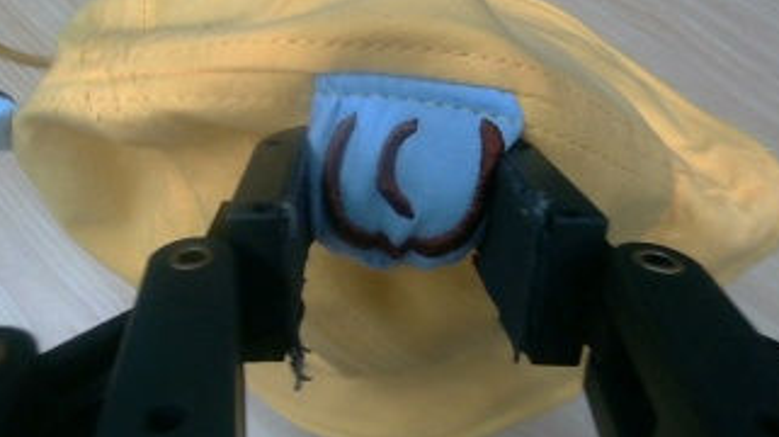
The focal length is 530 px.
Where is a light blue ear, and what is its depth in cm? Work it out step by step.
Pixel: (408, 171)
Edges: (395, 266), (422, 81)
Size in the image = sqrt((422 - 395)^2 + (266 - 81)^2) = 187 px
Actual size ≈ 3.3 cm
Depth = focal length * actual size / size in the image = 530 * 3.3 / 187 = 9.4 cm
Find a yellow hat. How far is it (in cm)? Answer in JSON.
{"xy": [336, 42], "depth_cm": 9.8}
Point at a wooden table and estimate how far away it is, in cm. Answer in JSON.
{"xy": [700, 15], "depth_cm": 31.7}
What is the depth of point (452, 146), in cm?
9.2
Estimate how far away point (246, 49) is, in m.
0.10
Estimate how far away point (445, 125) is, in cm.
9.2
